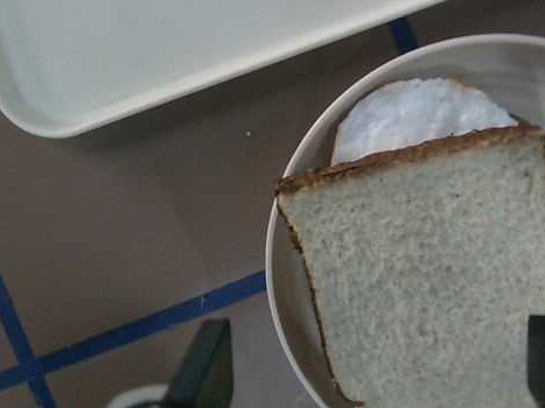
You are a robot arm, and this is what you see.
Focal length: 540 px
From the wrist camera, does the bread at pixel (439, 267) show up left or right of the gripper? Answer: Right
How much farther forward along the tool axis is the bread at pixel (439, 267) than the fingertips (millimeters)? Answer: 60 millimeters
